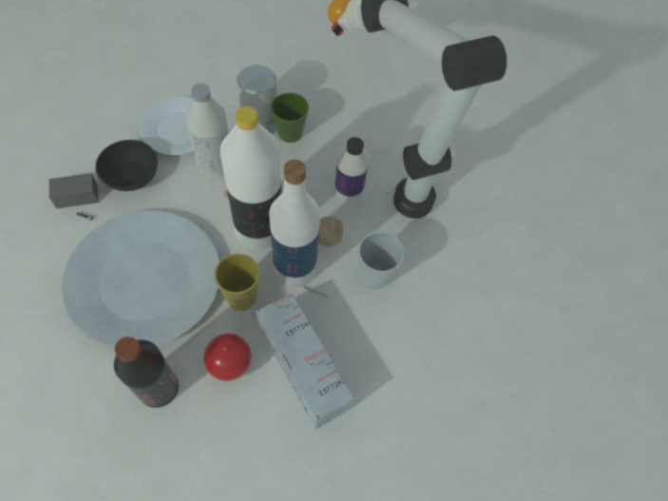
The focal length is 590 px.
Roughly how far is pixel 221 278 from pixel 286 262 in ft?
0.361

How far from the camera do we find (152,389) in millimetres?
841

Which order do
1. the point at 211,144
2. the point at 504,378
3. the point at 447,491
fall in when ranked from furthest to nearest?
the point at 211,144 > the point at 504,378 > the point at 447,491

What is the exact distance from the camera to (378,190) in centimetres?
114.1

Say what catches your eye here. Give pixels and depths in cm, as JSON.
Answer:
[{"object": "bowl", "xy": [126, 164], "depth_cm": 113.0}, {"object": "cup", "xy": [238, 279], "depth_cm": 101.1}, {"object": "bottle", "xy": [295, 229], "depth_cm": 86.4}, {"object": "can", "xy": [257, 91], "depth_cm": 109.6}]

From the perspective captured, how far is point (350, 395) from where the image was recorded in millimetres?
880

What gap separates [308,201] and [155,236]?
0.353 metres

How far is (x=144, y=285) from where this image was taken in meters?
1.016

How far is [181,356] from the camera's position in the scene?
96.6cm

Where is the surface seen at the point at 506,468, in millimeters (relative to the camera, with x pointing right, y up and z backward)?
(270, -340, -911)

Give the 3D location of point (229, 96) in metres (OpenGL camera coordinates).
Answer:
(-0.216, 0.318, -1.229)

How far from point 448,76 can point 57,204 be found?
2.381 ft

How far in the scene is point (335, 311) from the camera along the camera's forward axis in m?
1.018

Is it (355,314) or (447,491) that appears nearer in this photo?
(447,491)

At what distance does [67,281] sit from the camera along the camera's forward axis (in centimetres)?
99.5

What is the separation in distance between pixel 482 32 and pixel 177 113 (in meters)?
0.718

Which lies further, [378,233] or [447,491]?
[378,233]

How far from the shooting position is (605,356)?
3.305 feet
